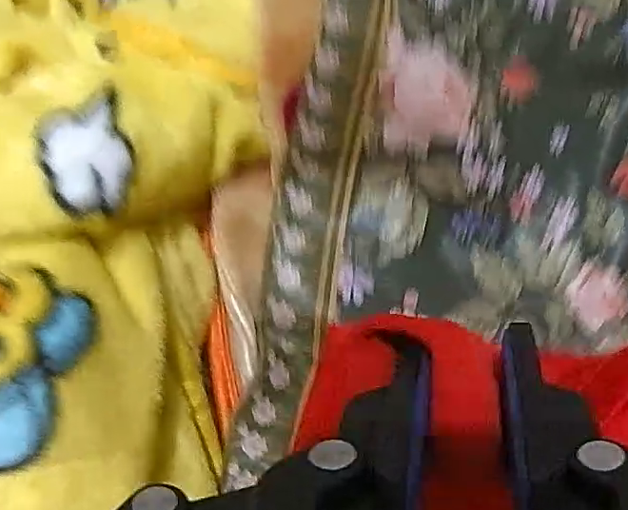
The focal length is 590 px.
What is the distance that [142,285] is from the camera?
0.21m

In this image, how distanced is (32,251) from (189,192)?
8.5 centimetres

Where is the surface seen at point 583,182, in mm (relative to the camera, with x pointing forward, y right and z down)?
(277, 139, -37)

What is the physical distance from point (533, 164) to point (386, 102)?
8.6 centimetres

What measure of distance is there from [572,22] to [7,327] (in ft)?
0.93

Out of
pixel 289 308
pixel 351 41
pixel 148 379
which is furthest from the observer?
pixel 289 308

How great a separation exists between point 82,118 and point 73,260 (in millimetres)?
56

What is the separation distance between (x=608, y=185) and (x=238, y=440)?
221mm

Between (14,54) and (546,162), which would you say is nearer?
(14,54)

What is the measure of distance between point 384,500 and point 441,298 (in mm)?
203

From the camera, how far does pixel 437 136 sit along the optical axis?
0.26 metres

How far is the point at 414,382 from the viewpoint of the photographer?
0.10 metres

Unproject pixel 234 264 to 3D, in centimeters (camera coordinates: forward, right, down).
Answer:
(27.1, -3.7, 0.4)

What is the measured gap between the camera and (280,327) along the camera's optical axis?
26.6 centimetres

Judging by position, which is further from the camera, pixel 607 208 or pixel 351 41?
pixel 607 208

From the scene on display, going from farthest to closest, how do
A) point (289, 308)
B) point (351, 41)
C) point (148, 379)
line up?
point (289, 308), point (351, 41), point (148, 379)

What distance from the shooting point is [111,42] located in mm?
254

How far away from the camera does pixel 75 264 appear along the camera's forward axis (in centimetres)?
18.9

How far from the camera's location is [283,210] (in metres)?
0.28

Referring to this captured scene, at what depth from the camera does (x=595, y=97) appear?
270 mm

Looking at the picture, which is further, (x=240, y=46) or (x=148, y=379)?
(x=240, y=46)

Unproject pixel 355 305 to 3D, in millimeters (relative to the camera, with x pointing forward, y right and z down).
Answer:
(271, 19, 23)

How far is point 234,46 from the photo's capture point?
257 millimetres
